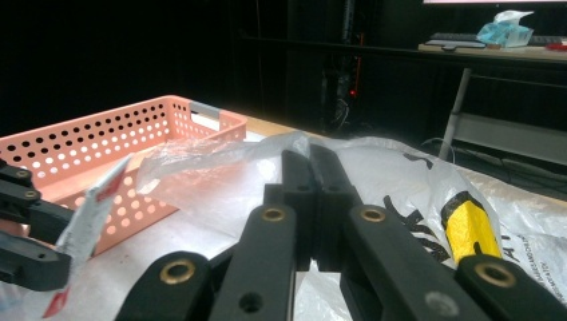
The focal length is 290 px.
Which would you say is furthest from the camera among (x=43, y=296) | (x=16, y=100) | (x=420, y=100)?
(x=420, y=100)

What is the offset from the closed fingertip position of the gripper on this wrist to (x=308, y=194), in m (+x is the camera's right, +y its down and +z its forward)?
(-0.002, 0.003, -0.032)

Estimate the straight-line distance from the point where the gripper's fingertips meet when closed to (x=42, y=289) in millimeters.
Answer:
149

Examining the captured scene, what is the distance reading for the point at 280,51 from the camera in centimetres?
133.1

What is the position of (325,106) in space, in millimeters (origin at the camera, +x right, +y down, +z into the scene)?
(281, -356, 1922)

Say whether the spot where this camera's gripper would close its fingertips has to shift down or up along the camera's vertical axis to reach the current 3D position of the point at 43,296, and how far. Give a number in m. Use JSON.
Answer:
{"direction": "down", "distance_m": 0.070}

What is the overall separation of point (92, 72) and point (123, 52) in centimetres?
14.1

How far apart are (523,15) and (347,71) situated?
44.72 inches

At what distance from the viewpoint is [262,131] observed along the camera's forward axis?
0.599 meters

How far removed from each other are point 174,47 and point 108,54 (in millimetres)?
290

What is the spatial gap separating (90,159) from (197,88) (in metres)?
1.080

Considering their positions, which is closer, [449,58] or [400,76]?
[449,58]

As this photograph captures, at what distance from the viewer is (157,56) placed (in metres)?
1.213

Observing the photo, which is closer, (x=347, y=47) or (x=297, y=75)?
(x=347, y=47)

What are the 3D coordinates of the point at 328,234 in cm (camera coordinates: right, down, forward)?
(1.2, 2.0, 7.9)

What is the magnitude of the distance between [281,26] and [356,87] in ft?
2.999

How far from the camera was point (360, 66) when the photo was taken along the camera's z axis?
6.433 ft

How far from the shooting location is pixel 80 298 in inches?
10.12

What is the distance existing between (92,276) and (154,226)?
0.077 metres

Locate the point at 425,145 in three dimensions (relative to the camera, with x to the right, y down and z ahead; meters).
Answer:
(0.842, -0.089, 1.708)

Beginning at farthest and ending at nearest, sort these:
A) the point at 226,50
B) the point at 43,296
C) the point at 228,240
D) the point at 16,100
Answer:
the point at 226,50, the point at 16,100, the point at 228,240, the point at 43,296

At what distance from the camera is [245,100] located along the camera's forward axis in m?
1.484

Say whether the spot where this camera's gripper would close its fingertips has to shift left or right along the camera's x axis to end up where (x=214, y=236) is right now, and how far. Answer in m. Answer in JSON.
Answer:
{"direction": "left", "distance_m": 0.085}

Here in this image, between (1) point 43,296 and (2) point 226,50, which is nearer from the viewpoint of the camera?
(1) point 43,296

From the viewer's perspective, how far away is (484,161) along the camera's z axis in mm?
1700

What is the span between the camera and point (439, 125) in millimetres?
1591

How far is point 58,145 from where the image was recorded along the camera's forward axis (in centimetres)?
41.8
